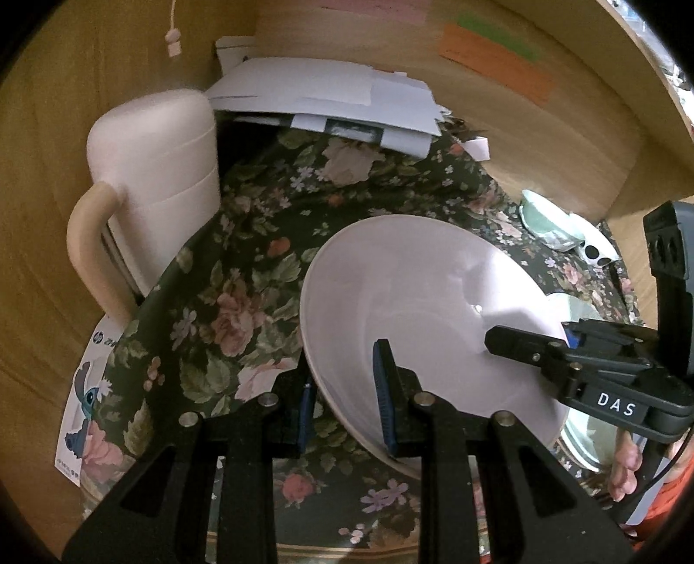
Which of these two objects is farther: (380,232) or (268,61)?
(268,61)

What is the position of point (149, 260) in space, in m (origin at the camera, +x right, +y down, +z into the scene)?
(-0.119, -0.012, 0.129)

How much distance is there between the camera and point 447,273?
0.569ft

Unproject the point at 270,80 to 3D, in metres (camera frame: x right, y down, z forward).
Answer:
(-0.071, -0.187, 0.190)

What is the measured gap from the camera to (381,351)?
10.7cm

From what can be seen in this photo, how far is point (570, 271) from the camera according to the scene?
322 mm

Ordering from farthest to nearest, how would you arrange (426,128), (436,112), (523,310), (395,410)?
1. (436,112)
2. (426,128)
3. (523,310)
4. (395,410)

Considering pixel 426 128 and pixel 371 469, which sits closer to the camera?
pixel 371 469

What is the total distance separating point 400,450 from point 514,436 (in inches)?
1.34

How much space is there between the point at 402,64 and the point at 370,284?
1.121 ft

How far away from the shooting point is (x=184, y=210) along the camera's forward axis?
125 mm

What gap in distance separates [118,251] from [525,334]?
0.826 ft

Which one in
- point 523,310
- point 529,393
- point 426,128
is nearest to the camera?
point 529,393

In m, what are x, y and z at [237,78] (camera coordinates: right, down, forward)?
(-0.108, -0.201, 0.191)

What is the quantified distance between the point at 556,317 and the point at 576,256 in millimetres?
404

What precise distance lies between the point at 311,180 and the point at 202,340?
18.5 centimetres

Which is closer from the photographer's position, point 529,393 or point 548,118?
point 529,393

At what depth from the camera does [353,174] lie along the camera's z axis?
0.852 feet

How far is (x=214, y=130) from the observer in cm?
12.5

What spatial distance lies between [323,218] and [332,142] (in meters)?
0.076

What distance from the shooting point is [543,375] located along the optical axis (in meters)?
0.120

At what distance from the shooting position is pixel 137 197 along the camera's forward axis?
0.098 meters

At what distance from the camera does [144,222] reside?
4.36 inches
